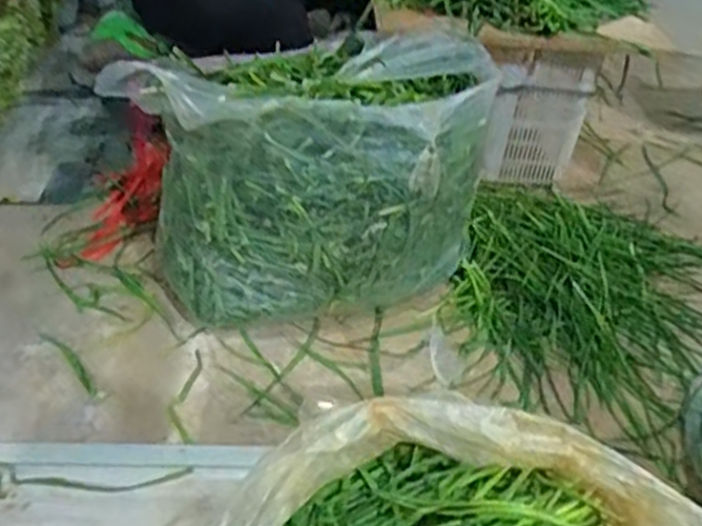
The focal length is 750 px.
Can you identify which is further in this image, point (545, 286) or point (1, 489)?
point (545, 286)

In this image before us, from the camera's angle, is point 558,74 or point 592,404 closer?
point 592,404

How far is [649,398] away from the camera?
46.18 inches

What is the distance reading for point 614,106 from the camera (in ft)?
7.030

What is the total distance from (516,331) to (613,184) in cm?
64.9

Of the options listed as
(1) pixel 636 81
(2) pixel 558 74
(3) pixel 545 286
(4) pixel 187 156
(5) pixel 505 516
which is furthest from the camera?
(1) pixel 636 81

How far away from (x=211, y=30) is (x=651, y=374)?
38.99 inches

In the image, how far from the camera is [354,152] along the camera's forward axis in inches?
41.99

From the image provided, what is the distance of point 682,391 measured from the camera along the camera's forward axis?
118.9 centimetres

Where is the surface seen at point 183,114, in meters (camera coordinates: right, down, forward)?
(-0.236, -0.209, 1.051)

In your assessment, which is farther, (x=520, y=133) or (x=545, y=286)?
(x=520, y=133)

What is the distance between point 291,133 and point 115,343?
429 mm

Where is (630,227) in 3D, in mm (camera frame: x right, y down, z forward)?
(573, -73, 1529)

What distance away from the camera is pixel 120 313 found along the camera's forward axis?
127.3 centimetres

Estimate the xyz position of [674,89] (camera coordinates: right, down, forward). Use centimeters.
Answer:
(100.0, -53.8, 230.5)

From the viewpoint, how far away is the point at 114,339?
1159mm

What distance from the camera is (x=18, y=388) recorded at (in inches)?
41.95

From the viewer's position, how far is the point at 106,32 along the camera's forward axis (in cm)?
142.3

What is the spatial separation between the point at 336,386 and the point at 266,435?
0.134 meters

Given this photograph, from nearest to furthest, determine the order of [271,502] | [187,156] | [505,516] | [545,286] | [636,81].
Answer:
[271,502] → [505,516] → [187,156] → [545,286] → [636,81]

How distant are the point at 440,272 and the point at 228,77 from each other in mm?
483

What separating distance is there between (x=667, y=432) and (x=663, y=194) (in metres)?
0.767

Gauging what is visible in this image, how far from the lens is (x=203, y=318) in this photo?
3.868 ft
